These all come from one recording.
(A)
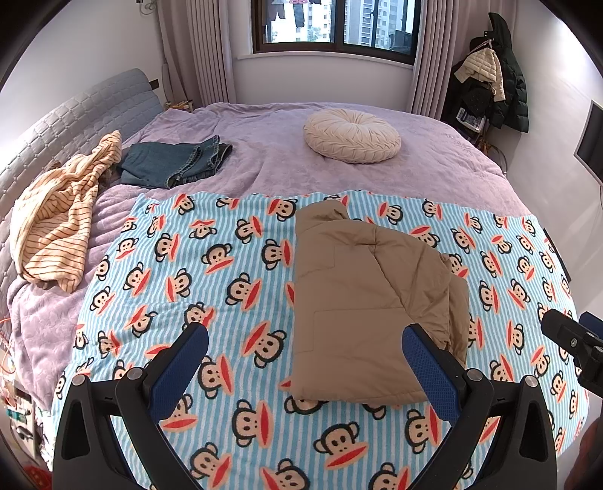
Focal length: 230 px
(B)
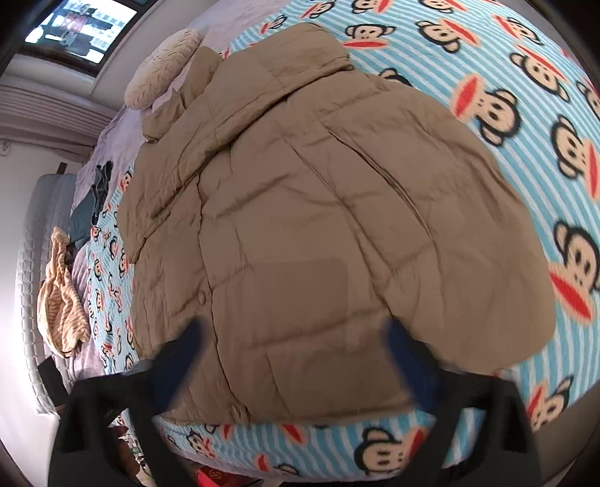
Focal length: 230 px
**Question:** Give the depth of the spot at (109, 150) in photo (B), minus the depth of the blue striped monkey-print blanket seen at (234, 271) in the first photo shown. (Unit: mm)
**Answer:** 380 mm

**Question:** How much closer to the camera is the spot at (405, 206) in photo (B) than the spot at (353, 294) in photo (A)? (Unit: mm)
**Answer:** 192 mm

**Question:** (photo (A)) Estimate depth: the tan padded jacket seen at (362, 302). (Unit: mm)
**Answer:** About 324 mm

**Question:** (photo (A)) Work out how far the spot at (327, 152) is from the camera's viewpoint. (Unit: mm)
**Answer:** About 729 mm

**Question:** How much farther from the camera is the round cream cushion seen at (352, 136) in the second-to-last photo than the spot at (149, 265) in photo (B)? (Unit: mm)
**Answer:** 351 mm

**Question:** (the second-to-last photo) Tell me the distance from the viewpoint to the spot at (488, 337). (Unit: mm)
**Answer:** About 363 mm

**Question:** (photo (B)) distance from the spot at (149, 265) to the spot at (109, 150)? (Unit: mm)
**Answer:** About 1116 mm

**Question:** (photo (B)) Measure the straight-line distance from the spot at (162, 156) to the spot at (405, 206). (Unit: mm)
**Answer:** About 365 mm

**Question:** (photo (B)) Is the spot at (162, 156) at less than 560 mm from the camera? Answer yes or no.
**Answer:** Yes

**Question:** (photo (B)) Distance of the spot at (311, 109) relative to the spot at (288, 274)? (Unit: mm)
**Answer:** About 159 mm

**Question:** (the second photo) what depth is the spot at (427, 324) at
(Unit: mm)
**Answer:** About 123 mm

